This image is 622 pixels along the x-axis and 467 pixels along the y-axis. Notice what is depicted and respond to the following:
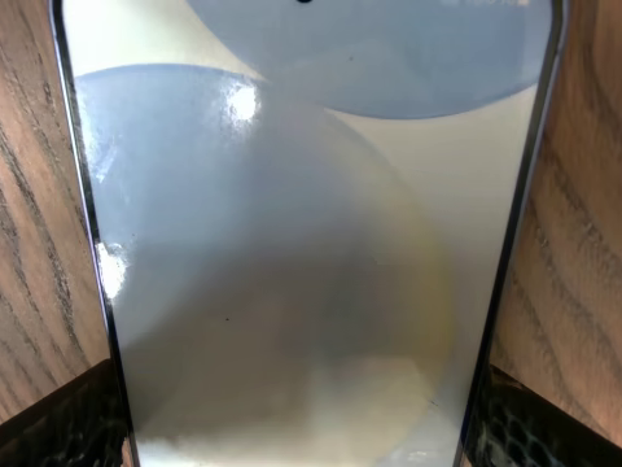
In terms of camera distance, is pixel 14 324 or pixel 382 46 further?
pixel 14 324

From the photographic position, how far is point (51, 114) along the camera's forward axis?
0.243 ft

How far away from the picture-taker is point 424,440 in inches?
3.53

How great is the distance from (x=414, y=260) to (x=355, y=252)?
0.010m

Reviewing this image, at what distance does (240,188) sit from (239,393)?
0.142ft

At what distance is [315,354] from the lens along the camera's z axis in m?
0.082

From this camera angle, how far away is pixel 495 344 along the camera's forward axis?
0.094m

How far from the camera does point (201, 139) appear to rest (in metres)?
0.068

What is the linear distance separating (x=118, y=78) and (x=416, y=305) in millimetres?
64

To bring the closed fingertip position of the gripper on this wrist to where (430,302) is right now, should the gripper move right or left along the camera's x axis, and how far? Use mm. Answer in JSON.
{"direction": "right", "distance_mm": 24}

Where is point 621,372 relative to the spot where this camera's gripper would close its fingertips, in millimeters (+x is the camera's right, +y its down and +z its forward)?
(74, -2, 2)

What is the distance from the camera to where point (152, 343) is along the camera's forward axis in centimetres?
8.2

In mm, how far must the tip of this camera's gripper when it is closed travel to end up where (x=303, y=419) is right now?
9

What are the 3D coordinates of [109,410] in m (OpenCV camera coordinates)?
(-0.041, 0.036, 0.084)

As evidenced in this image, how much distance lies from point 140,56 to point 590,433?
0.296ft

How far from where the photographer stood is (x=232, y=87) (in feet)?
0.213

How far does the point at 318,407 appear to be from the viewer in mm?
86

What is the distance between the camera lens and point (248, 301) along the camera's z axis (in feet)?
0.257

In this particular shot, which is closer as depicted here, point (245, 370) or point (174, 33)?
point (174, 33)

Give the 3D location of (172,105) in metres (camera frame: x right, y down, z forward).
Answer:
(-0.022, -0.020, 0.067)

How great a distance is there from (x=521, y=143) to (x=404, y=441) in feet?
0.211

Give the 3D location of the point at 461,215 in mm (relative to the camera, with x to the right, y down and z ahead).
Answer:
(25, -3, 71)
